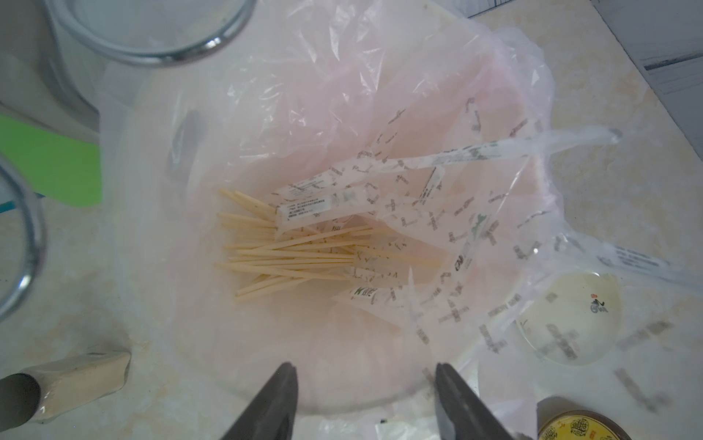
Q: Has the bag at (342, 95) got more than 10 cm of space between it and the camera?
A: yes
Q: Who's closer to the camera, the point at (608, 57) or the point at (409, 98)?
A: The point at (409, 98).
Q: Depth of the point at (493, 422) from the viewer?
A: Maybe 6.6 cm.
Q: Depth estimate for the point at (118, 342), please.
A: Roughly 31.5 cm.
